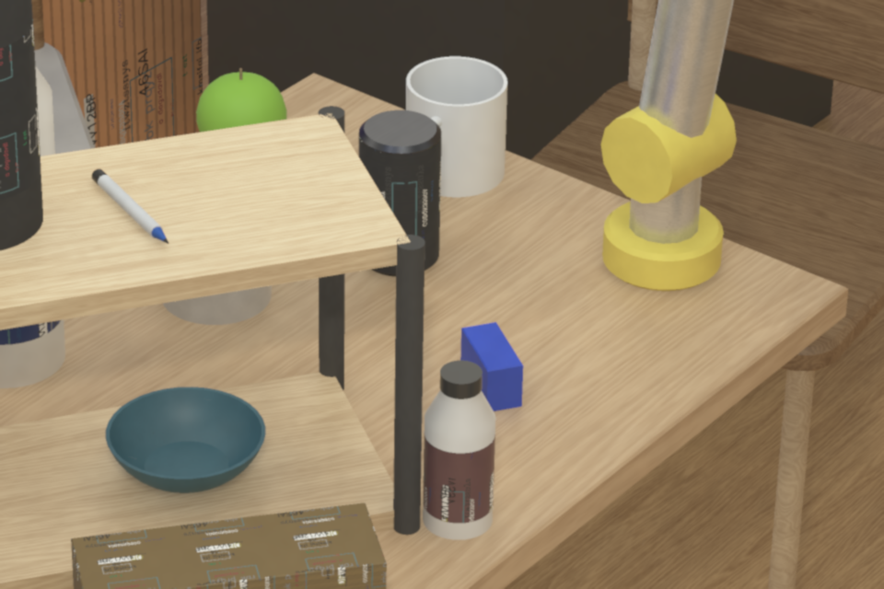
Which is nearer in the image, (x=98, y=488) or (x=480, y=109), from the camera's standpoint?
(x=98, y=488)

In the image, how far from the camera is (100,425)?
8.412 ft

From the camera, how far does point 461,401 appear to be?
7.966ft

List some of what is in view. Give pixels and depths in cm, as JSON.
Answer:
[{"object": "mug", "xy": [463, 120], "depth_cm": 284.0}, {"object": "block", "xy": [494, 364], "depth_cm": 260.0}]

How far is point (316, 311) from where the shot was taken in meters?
2.730

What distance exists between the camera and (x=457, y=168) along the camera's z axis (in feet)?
9.401

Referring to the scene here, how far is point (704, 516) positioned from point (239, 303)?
1364mm

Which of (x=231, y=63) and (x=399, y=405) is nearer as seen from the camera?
(x=399, y=405)

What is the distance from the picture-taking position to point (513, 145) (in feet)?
13.421

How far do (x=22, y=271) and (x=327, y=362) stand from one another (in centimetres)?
36.1

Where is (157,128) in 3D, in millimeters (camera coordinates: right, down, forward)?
(-378, -221, 4564)

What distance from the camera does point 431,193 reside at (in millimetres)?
2742

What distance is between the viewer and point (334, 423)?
2.571m

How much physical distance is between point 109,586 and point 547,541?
0.360 m

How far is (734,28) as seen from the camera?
377.6 centimetres

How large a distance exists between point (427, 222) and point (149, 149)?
35.7 centimetres

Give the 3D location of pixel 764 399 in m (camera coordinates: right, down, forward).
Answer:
(0.392, 0.128, 4.167)

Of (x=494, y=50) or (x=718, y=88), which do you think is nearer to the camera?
(x=494, y=50)
